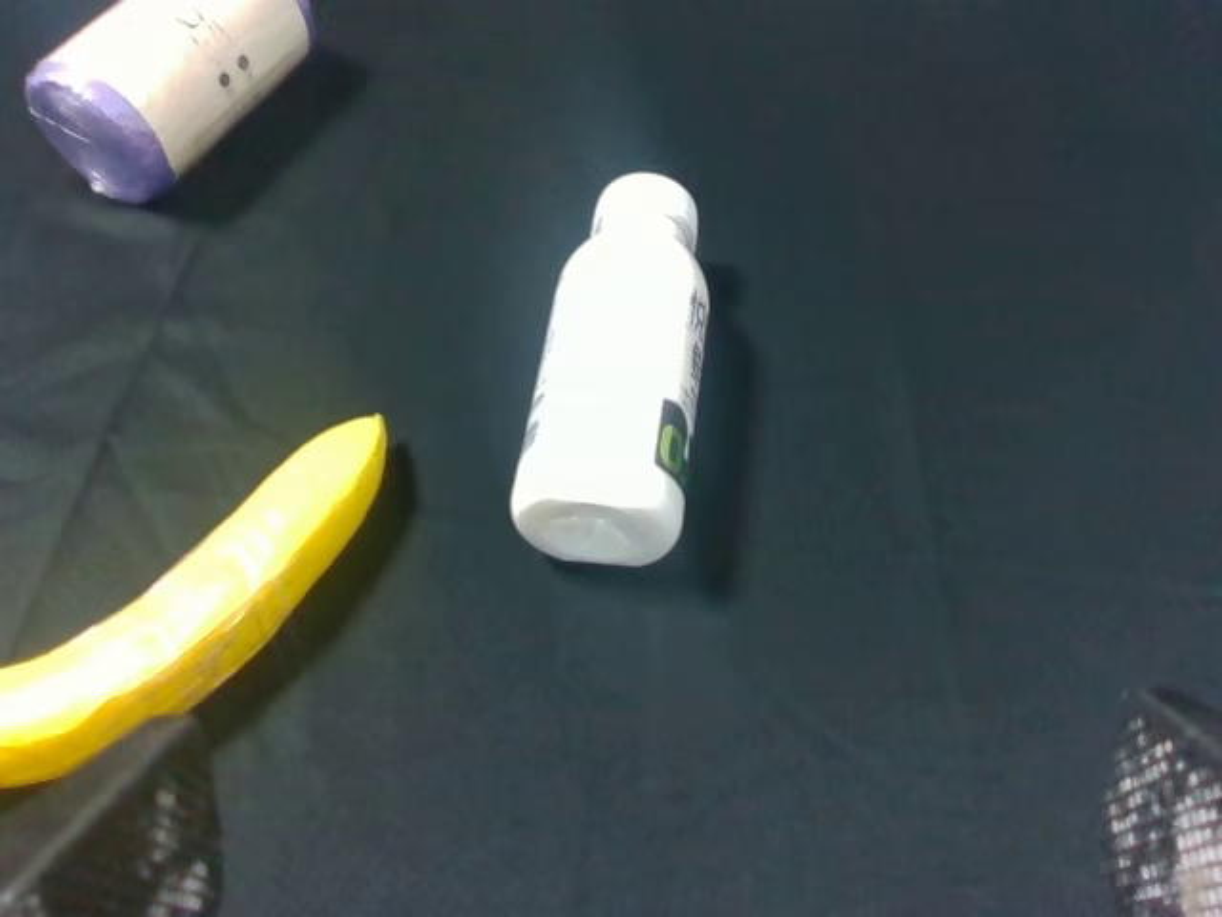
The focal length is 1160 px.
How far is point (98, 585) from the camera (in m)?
0.397
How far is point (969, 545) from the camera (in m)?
0.405
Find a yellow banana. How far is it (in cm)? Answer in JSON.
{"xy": [193, 602], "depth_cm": 35.6}
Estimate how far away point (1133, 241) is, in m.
0.484
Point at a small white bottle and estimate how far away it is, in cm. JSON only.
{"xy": [615, 375], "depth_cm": 39.8}
